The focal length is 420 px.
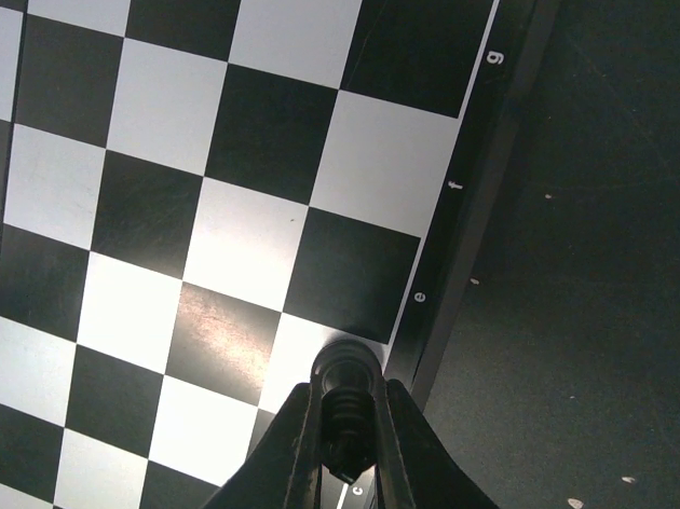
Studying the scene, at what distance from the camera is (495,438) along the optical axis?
135mm

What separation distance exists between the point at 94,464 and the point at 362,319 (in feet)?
0.348

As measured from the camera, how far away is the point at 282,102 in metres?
0.113

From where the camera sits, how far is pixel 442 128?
0.108 metres

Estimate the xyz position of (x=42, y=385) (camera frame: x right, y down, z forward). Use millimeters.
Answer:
(-99, 44, 138)

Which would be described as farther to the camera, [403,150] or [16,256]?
[16,256]

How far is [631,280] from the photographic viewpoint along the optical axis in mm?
121

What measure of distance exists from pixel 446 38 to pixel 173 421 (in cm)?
13.6

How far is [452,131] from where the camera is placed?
0.107 m

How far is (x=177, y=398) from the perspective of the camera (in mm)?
131

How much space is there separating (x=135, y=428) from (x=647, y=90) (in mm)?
181

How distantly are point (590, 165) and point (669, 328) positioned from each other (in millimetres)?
53

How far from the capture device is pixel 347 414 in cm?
8.3

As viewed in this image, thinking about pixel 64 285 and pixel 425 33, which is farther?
pixel 64 285

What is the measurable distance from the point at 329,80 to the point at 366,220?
0.038 metres

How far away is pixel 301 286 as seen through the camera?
11.9 cm

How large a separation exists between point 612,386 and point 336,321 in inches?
3.39

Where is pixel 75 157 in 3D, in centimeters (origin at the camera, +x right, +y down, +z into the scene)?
(-7.9, -2.9, 12.4)

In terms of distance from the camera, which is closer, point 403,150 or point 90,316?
point 403,150

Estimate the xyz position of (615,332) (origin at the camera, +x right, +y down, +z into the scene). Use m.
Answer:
(0.081, 0.023, 0.124)

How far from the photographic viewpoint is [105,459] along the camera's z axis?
0.456 feet
